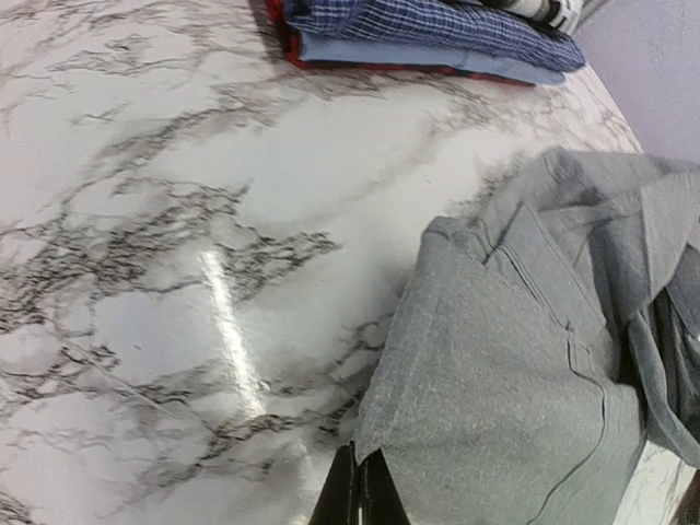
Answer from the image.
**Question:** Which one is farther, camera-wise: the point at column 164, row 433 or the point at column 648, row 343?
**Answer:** the point at column 648, row 343

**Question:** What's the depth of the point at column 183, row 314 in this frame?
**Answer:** 0.150 m

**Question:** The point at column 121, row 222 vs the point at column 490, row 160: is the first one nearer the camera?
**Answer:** yes

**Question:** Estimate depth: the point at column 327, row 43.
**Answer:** 0.189 m

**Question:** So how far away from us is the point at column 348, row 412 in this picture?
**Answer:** 0.165 m

